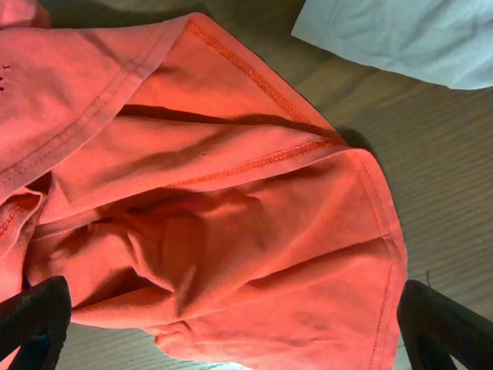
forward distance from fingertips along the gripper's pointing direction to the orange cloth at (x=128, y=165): 11.8 cm
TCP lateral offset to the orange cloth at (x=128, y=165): Left: 6.5 cm
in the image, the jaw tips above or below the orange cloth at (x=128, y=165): Below
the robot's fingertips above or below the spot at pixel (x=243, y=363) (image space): Above
